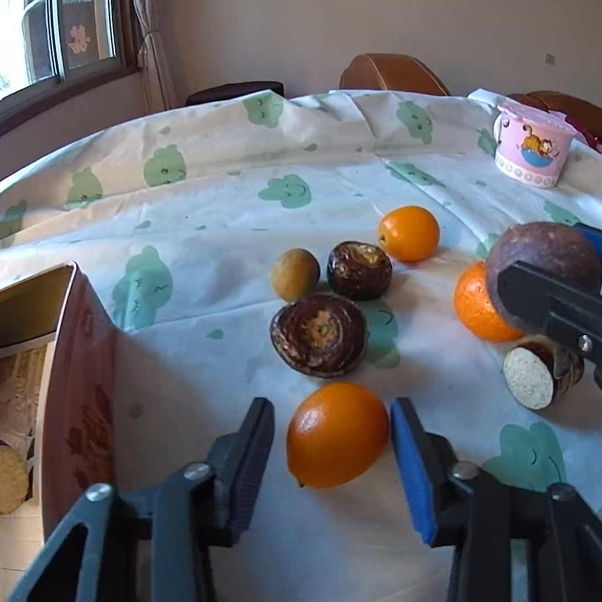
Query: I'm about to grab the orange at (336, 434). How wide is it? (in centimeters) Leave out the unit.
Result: 3.9
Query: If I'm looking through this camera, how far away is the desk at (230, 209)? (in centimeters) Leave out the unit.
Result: 25.2
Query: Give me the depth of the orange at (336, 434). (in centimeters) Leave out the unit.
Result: 10.0
